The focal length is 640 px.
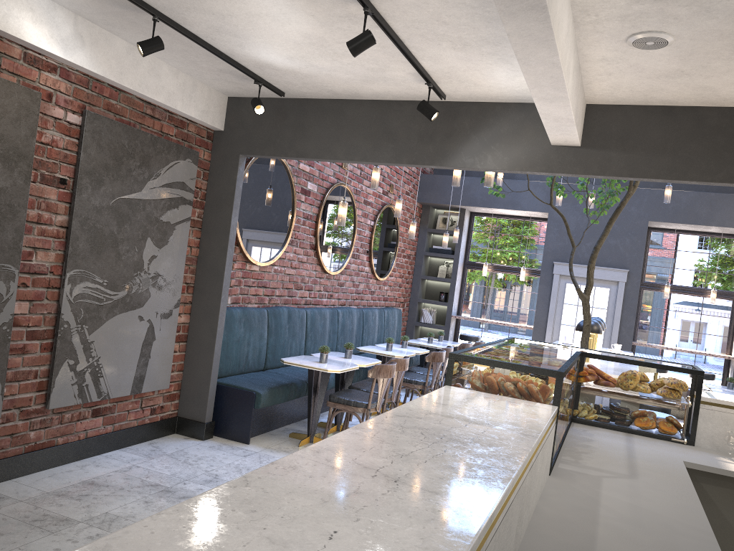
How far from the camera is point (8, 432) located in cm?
406

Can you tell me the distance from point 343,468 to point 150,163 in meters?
4.00

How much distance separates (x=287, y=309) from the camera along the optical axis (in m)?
6.96

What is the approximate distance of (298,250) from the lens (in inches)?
289

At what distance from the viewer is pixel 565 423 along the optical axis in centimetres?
341

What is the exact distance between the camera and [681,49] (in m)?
3.35

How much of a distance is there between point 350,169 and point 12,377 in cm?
526

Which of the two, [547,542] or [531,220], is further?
[531,220]

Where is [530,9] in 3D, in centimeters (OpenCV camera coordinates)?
(63, -105, 245)

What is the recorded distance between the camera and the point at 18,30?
12.0 feet

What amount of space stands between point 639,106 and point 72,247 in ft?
13.0

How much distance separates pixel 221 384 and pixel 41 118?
271 centimetres

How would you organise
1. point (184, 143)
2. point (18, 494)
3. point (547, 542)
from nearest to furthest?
point (547, 542) → point (18, 494) → point (184, 143)

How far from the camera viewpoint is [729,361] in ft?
32.6

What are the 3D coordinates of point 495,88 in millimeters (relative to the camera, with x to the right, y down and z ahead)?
(890, -1333, 4397)

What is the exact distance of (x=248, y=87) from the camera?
5.19m

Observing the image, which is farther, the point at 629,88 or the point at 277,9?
the point at 629,88

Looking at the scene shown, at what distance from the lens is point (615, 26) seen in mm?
3181

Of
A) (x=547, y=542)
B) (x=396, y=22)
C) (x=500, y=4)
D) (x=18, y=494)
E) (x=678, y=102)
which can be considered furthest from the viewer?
(x=678, y=102)

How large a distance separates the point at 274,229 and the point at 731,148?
4260 millimetres

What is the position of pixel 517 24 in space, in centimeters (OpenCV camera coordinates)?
(61, -105, 260)

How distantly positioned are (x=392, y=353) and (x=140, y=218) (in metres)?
3.49
